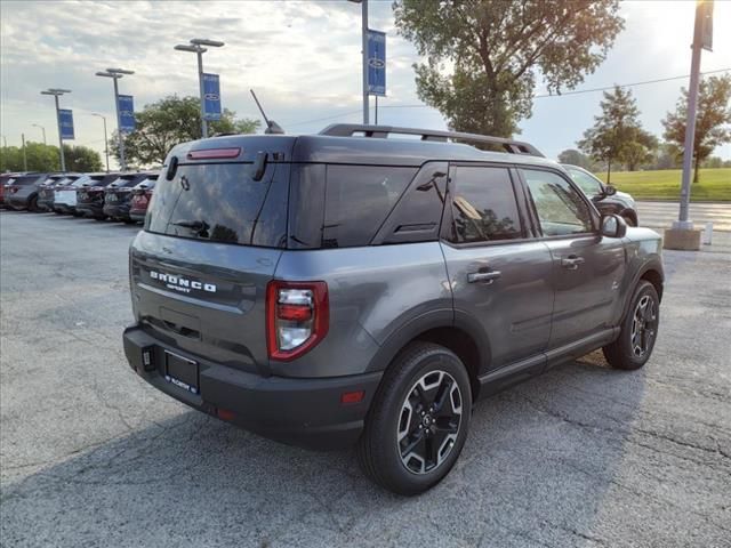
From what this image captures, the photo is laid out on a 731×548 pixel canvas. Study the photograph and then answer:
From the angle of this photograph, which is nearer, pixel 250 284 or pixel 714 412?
pixel 250 284

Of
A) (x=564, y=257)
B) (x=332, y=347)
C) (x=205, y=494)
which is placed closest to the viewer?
(x=332, y=347)

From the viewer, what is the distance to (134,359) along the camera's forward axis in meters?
3.28

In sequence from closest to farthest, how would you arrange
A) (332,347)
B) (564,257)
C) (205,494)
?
(332,347), (205,494), (564,257)

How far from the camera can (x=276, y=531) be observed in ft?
8.69

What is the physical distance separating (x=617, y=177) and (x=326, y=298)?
63.9m

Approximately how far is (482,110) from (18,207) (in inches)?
821

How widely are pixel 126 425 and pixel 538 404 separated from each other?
9.38 ft

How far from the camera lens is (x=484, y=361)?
325 centimetres

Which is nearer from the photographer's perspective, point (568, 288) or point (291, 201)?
point (291, 201)

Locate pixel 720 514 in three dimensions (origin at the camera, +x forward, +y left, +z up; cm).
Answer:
(275, -173, -117)

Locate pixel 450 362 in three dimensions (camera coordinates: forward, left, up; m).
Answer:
(2.99, -0.45, -0.47)

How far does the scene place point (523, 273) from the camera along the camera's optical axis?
3.42 metres

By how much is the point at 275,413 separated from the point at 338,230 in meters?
0.88

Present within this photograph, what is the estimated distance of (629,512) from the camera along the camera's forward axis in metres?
2.76

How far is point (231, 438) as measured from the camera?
3561 millimetres

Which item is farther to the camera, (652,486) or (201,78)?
(201,78)

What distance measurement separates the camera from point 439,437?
300 centimetres

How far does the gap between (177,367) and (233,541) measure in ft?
3.05

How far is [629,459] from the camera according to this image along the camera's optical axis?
10.7 ft

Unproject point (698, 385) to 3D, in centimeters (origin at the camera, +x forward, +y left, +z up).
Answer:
(439, -259, -87)

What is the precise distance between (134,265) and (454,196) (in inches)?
77.4

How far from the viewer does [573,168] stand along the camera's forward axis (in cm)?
1220
